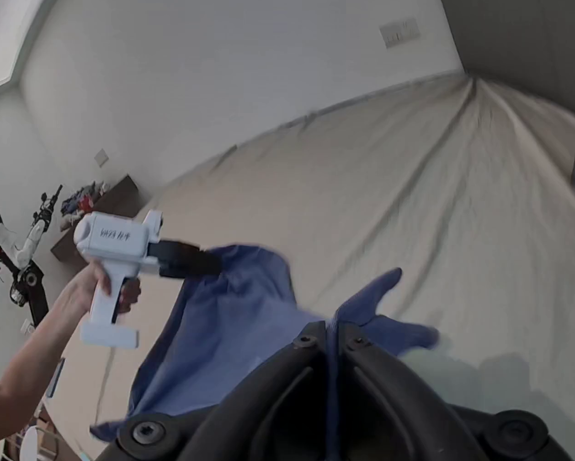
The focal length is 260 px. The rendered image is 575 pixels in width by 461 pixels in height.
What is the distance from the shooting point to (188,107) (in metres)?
1.339

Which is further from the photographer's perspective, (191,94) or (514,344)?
(191,94)

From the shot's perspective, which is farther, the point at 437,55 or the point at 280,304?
the point at 437,55

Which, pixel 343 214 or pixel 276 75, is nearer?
pixel 343 214

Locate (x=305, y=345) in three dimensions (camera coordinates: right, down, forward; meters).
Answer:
(0.005, 0.042, 0.089)

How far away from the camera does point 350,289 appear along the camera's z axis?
1.114ft

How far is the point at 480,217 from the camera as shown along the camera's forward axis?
0.982ft

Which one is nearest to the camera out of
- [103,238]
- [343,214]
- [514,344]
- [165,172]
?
[514,344]

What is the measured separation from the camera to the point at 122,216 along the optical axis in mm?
1708

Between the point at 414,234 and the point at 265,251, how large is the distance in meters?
0.250

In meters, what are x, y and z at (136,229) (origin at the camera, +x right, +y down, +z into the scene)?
(-0.219, 0.001, 0.339)

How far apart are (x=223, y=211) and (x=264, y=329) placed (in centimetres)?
51.0

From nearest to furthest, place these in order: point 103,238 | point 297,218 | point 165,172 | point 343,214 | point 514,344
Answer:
point 514,344 → point 103,238 → point 343,214 → point 297,218 → point 165,172

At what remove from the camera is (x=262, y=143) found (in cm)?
123.2

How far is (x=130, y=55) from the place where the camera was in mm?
1165

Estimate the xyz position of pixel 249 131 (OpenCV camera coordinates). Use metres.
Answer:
(-0.222, -0.542, 1.371)

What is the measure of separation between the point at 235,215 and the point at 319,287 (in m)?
0.414

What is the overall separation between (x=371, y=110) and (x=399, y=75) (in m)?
0.359

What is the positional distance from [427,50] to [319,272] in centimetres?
117.9

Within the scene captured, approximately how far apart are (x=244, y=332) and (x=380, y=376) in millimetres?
326

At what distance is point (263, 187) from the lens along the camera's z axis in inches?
30.40

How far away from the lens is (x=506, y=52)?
0.452m

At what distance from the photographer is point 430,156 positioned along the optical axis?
1.546 feet
